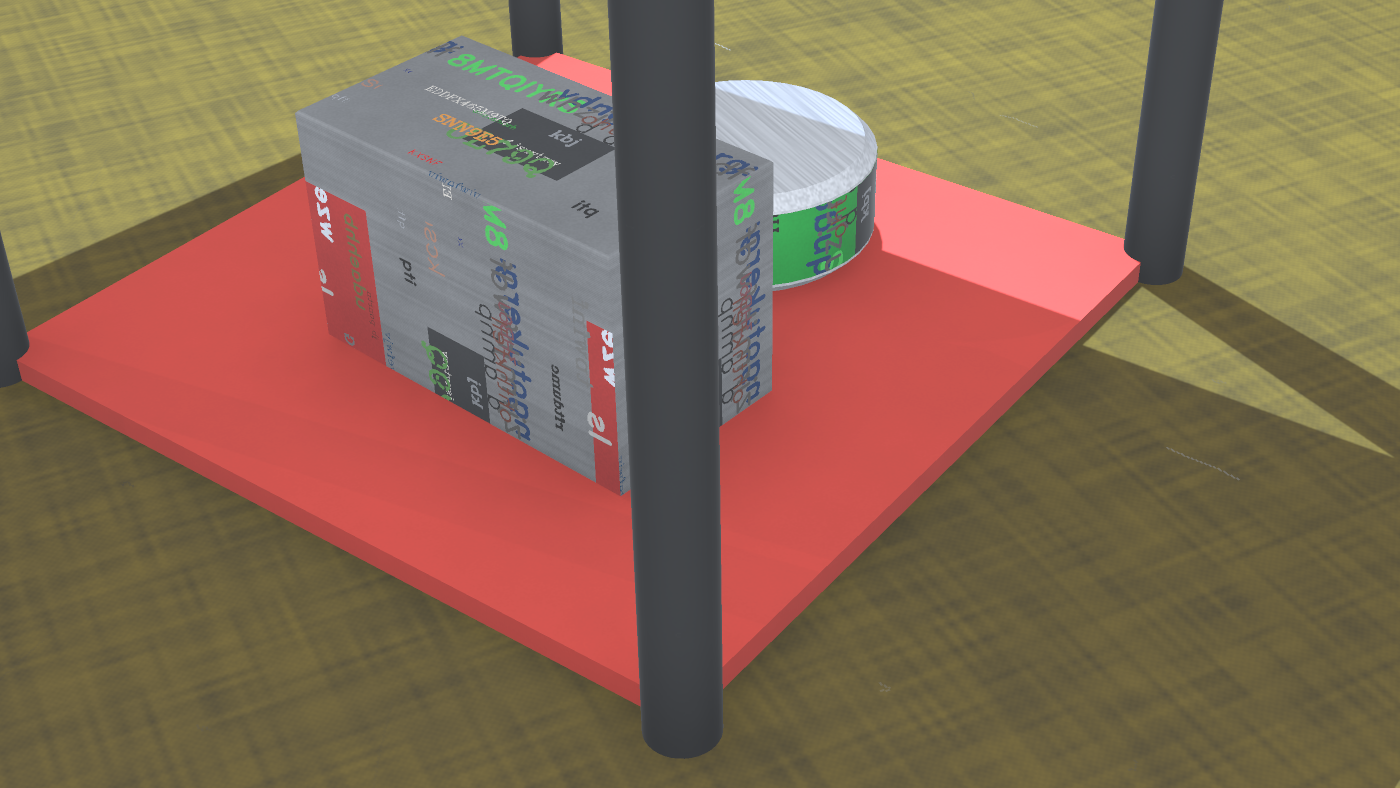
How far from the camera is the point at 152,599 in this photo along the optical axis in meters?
0.511

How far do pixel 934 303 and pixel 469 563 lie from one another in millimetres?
179

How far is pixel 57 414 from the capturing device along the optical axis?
579 mm

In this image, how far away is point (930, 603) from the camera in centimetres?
50.5

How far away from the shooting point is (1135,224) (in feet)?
2.029

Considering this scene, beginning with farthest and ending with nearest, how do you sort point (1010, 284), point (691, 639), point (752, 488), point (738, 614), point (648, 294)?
point (1010, 284) > point (752, 488) > point (738, 614) > point (691, 639) > point (648, 294)

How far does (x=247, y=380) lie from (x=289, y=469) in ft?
0.155

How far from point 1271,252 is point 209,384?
0.341 meters

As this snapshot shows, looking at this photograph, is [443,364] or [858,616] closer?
[858,616]

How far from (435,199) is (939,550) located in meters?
0.164

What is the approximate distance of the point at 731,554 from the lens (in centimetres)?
51.1

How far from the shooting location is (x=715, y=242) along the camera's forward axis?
388 mm

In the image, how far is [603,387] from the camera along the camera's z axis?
0.512m

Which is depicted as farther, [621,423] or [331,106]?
[331,106]

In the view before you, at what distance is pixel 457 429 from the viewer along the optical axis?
0.557m

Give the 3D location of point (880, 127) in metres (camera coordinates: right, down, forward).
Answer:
(0.066, -0.097, 0.715)

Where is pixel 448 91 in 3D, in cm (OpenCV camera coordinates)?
(-7.2, -8.6, 56.0)
